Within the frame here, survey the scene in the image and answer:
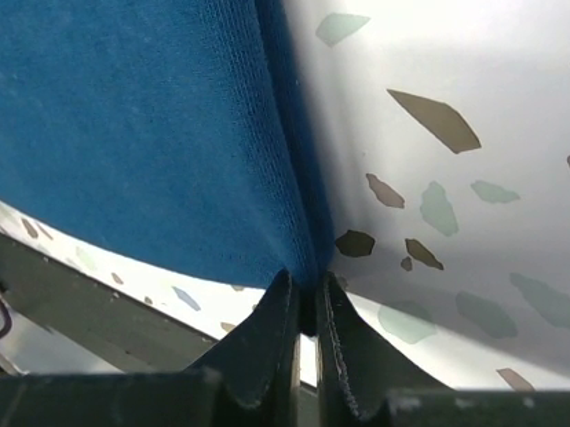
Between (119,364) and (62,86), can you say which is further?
(119,364)

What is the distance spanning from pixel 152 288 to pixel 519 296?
0.585ft

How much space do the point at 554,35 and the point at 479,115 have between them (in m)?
0.019

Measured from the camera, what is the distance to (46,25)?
14.2 centimetres

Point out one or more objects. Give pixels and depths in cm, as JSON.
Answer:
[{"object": "navy t-shirt", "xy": [69, 55], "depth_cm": 14.5}]

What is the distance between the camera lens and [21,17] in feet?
0.483

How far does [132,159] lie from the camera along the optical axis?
0.528 ft

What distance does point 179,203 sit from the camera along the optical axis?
0.161 metres

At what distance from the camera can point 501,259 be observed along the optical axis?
108 millimetres

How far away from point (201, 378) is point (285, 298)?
3.27 inches

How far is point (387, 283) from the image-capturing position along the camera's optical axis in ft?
0.451

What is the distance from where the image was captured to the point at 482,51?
0.270 ft

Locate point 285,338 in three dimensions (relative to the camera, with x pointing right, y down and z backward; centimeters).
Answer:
(0.0, 2.2, -9.4)

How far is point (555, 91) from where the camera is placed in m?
0.079

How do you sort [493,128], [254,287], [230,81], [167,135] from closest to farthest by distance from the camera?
[493,128], [230,81], [167,135], [254,287]

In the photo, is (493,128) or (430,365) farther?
(430,365)

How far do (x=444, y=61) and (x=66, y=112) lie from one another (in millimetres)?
122

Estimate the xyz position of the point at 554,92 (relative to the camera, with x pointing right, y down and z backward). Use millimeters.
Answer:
(41, -18, -79)
